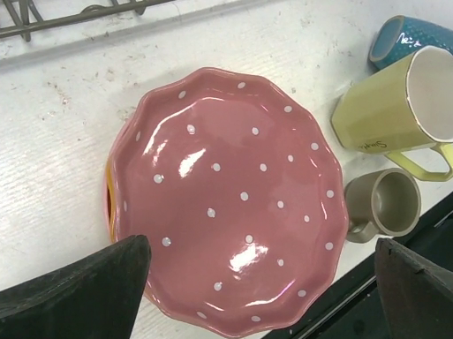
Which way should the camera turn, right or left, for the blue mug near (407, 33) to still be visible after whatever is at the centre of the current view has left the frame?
right
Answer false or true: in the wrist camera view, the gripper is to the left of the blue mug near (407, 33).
true
